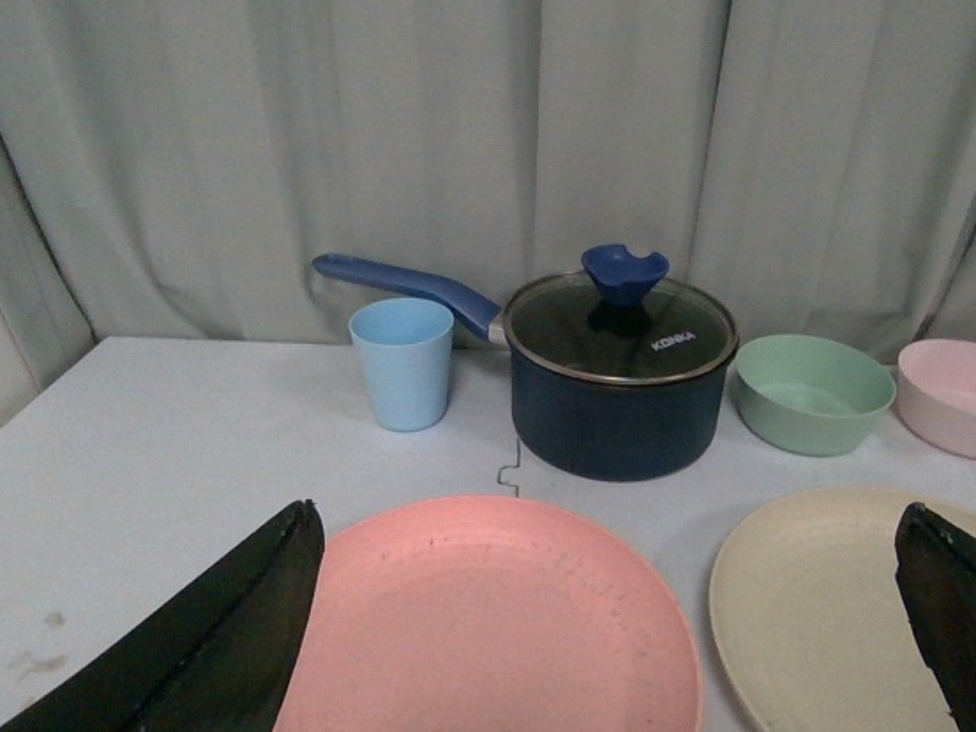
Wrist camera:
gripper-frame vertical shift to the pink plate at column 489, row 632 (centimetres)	down 25.2
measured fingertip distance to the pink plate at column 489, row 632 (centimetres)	31.2
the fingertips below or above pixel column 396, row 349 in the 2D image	below
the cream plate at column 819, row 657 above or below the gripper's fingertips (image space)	below
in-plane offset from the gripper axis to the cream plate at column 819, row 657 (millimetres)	right 144 and down 252
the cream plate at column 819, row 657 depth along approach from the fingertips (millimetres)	164
